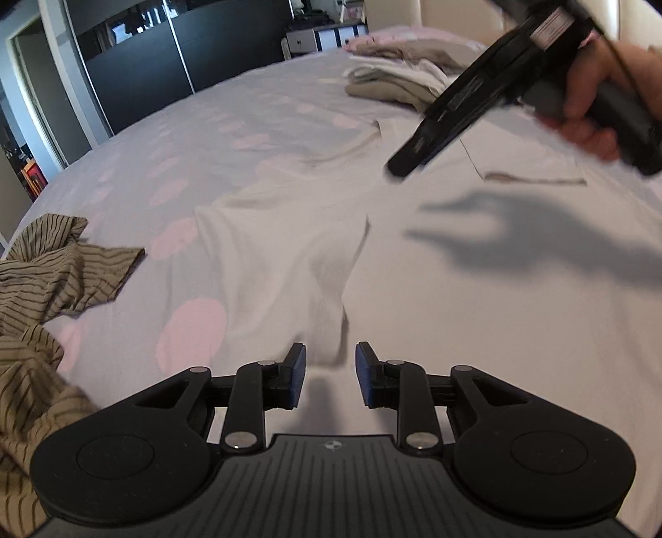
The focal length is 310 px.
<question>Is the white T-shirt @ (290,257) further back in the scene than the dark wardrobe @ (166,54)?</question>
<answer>No.</answer>
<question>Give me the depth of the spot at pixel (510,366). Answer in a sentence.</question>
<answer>I'd estimate 170 millimetres.</answer>
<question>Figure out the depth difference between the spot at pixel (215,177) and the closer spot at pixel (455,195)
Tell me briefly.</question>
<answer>Around 128 millimetres, I think.</answer>
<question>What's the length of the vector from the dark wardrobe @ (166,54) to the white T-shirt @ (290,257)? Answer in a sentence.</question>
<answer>It's about 2334 millimetres.</answer>
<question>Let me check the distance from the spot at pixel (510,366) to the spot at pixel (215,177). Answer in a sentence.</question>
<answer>They're about 434 millimetres apart.</answer>
